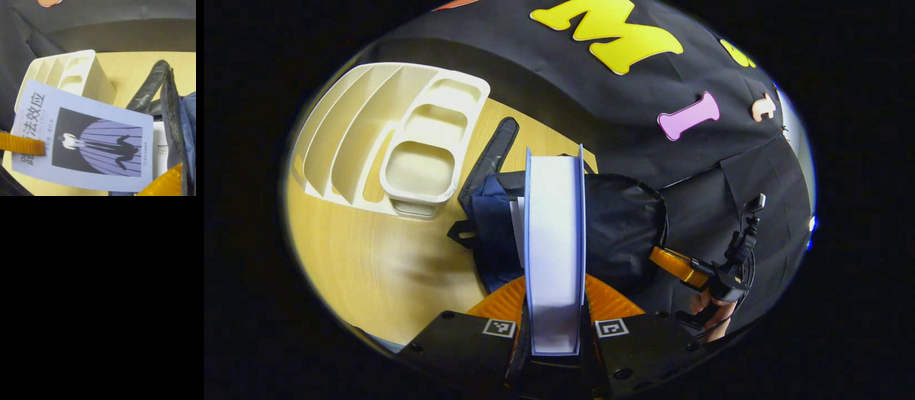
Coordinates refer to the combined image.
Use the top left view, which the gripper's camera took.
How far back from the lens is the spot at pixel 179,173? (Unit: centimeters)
11 centimeters, roughly.
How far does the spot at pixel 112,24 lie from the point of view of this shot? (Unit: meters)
The spot at pixel 112,24 sits about 0.64 meters away.
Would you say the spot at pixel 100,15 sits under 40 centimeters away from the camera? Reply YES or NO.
NO
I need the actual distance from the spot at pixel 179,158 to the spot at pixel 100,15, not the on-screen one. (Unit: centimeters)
Roughly 68 centimeters.
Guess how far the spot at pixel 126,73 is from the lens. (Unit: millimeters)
Close to 646 millimeters.
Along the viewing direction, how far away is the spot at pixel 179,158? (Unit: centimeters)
Roughly 12 centimeters from the viewpoint.
